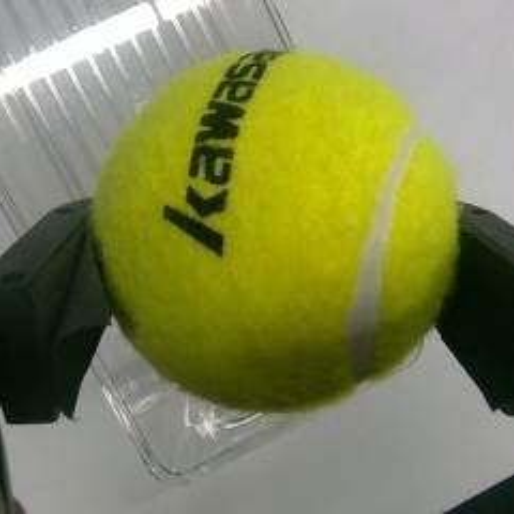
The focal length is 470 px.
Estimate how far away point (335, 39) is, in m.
0.21
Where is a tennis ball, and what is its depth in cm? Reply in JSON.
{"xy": [275, 208], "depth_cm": 7.1}
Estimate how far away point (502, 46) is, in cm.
22.2
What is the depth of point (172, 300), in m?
0.08
